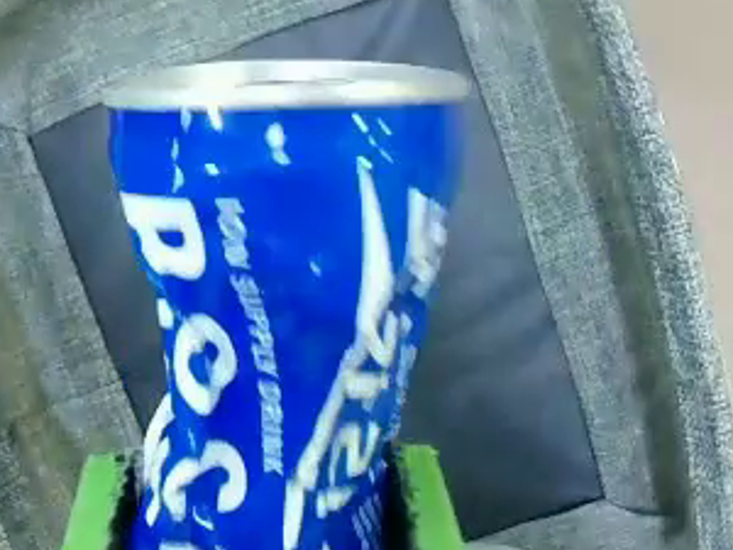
point (13, 416) range from camera (millimeters): 280
camera depth of point (582, 426) (millimeters): 322
larger camera distance point (690, 458) or point (133, 128): point (690, 458)
range the blue can at pixel (282, 451) to point (111, 519) (millimeters): 33
distance from point (13, 416) to point (133, 128) (millimeters): 206
the blue can at pixel (282, 451) z-depth (millimeters): 111
